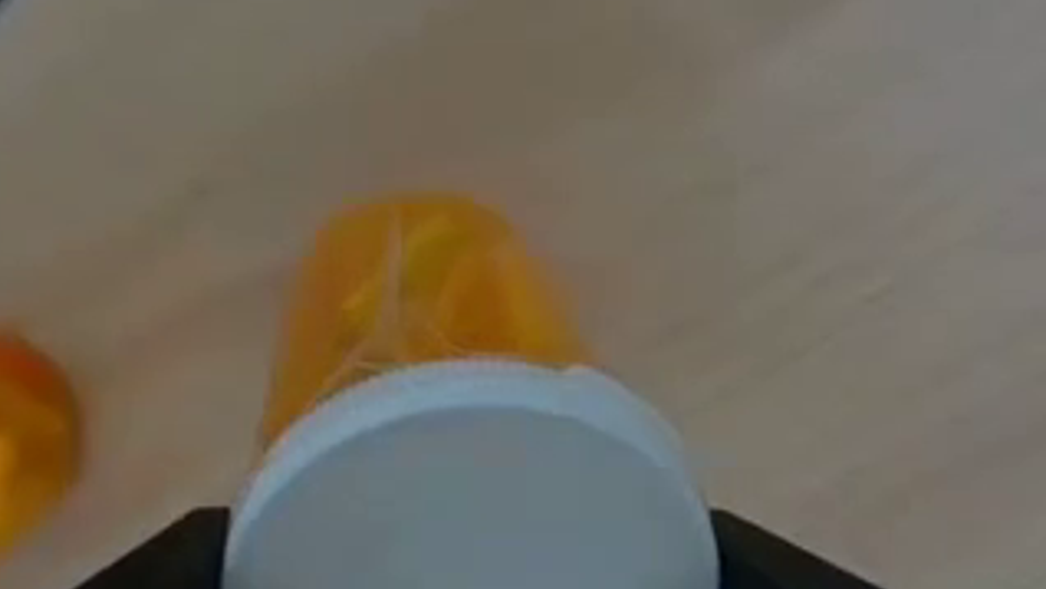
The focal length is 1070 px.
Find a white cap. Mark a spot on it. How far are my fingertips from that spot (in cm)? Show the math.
Where the fingertips would meet: pixel (473, 571), depth ~ 11.0 cm
White cap: pixel (475, 554), depth ~ 9.0 cm
Ahead = object depth - fingertip depth = 9.0 - 11.0 = -2.0 cm
Right of the fingertips ~ -0.2 cm
Down from the fingertips ~ -0.5 cm
Straight-line distance = sqrt(ahead**2 + right**2 + down**2) = sqrt((-2.0)**2 + (-0.2)**2 + (-0.5)**2) = 2.1 cm
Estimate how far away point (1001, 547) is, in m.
0.168
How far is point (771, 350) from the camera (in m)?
0.166
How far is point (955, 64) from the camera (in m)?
0.151
